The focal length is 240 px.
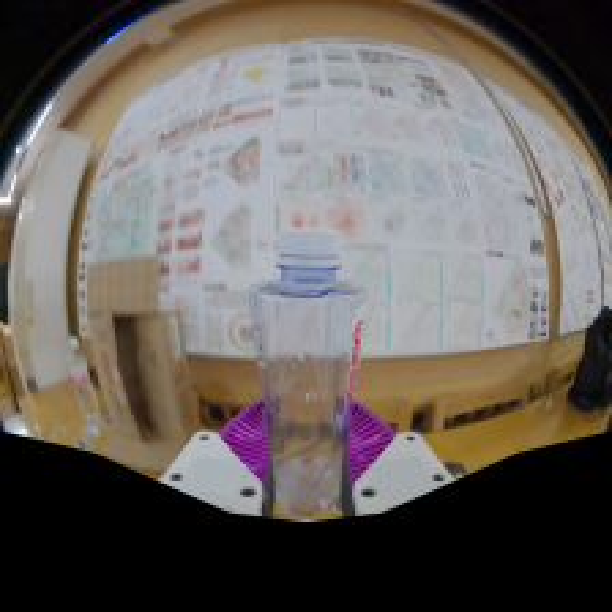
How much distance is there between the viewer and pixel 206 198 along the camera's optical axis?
51.9 cm

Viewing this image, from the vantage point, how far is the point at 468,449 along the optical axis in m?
0.347

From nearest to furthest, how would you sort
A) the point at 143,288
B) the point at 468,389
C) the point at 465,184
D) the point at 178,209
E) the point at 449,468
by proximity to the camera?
1. the point at 449,468
2. the point at 143,288
3. the point at 465,184
4. the point at 468,389
5. the point at 178,209

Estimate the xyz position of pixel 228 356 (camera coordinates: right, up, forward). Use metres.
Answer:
(-0.191, -0.126, 0.556)

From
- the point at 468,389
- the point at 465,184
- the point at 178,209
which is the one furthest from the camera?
the point at 178,209

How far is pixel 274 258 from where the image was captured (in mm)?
503

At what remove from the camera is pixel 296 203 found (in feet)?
1.627

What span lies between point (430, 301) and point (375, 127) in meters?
0.457

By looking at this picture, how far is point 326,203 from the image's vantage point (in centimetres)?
48.9

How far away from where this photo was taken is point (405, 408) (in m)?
0.477

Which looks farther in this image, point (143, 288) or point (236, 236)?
point (236, 236)

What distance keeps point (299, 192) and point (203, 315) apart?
1.177ft

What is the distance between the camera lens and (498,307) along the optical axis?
1.476 feet

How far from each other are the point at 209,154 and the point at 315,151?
292 millimetres

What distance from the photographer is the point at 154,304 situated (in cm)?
37.1

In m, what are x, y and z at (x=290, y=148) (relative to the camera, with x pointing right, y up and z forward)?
(-0.037, 0.379, 0.491)

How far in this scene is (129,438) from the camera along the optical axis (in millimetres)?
366

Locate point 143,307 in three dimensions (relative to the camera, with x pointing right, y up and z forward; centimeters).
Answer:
(-30.1, -0.4, 36.7)

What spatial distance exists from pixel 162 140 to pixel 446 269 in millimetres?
928

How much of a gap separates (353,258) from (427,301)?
0.619ft

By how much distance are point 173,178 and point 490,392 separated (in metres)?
1.063

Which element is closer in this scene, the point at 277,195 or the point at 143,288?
the point at 143,288

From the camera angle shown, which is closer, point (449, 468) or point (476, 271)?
point (449, 468)
